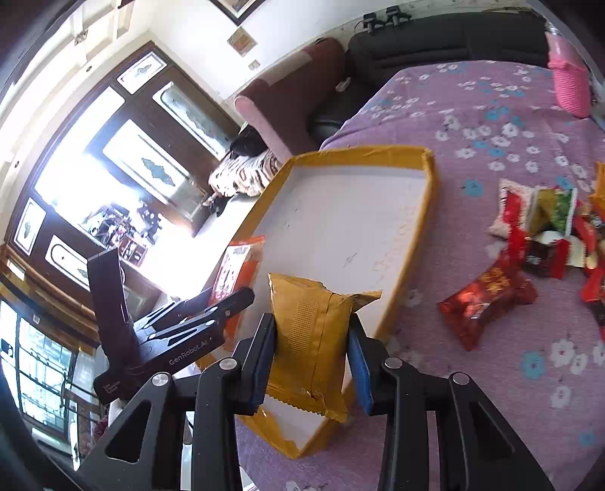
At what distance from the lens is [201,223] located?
114.50 inches

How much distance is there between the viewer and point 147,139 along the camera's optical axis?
2.09 metres

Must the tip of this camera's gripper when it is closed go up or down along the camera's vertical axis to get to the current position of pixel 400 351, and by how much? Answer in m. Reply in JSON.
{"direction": "down", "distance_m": 0.039}

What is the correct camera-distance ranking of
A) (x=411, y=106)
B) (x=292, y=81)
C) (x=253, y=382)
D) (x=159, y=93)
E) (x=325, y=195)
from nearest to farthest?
(x=253, y=382)
(x=325, y=195)
(x=411, y=106)
(x=292, y=81)
(x=159, y=93)

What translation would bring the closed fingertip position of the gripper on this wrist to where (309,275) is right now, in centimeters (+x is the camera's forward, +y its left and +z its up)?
(13.3, 0.0, 2.0)

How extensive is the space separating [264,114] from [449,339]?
131.3cm

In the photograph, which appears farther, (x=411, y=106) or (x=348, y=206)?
(x=411, y=106)

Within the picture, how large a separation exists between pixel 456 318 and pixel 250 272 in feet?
0.63

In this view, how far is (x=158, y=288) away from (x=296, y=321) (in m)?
3.11

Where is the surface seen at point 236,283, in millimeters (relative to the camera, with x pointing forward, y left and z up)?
(225, 72, -23)

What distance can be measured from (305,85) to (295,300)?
4.951 feet

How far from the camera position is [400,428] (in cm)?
4.7

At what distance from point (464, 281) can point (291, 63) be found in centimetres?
152.2

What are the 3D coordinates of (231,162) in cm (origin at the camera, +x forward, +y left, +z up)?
(218.5, 80.8, 101.4)

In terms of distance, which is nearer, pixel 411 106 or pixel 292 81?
pixel 411 106

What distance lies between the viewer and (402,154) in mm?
239

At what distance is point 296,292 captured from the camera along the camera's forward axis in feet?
0.38

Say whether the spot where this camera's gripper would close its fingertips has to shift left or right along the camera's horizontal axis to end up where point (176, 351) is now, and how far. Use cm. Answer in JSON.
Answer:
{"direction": "left", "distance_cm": 9.6}

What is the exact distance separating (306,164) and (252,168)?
1.57 metres

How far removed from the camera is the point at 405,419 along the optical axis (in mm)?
50

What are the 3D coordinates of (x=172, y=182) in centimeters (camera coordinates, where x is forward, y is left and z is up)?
(251.4, 174.7, 99.9)

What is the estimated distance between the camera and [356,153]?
28.0 cm

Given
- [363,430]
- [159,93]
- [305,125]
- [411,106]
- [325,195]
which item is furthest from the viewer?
[159,93]

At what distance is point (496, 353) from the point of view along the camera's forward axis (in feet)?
0.40

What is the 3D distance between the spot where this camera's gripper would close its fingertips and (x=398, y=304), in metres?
0.09

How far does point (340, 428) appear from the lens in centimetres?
15.8

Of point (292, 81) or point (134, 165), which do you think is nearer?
point (292, 81)
